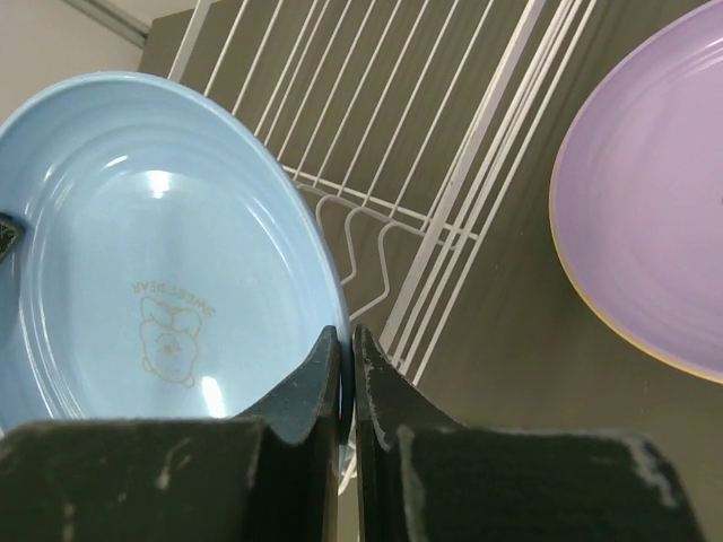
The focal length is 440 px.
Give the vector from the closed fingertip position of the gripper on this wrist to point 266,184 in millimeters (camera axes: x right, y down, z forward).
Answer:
(-29, -51, 2)

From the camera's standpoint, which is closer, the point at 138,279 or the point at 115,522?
the point at 115,522

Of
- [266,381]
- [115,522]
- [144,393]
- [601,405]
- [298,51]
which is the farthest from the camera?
[298,51]

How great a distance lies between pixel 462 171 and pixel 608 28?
0.421 ft

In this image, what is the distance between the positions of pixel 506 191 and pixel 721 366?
6.30 inches

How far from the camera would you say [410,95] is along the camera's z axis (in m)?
0.369

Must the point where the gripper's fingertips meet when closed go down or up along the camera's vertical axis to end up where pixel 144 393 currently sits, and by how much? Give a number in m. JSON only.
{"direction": "down", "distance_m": 0.032}

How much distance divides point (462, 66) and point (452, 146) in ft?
0.219

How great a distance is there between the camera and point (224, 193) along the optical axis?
16.3 centimetres

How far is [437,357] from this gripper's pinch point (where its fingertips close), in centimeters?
18.0

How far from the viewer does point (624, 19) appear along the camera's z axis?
28.3 centimetres

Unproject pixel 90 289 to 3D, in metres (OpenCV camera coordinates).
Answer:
(-0.122, 0.007, 0.197)

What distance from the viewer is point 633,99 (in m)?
0.256

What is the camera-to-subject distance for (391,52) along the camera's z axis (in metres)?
0.389

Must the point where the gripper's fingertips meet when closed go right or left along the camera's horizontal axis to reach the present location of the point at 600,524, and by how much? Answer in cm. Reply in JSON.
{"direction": "right", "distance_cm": 2.0}

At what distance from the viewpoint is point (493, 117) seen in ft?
1.060

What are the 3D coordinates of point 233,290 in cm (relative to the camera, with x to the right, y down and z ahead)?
(-4.9, 0.6, 17.0)

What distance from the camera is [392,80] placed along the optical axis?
1.259ft

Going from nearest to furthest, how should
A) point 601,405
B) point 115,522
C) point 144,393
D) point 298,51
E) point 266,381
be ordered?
point 115,522, point 266,381, point 144,393, point 601,405, point 298,51

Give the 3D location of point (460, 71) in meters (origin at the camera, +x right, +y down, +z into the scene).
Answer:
(0.078, -0.159, 0.345)

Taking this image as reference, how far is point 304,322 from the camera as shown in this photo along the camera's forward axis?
15.8 centimetres

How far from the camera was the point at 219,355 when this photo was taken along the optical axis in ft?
0.585

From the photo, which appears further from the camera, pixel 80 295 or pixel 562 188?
pixel 562 188

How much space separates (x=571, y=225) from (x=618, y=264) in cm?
3.4

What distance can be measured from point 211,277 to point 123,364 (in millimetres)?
66

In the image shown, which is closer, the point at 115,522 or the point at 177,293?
the point at 115,522

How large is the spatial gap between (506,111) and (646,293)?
0.522 feet
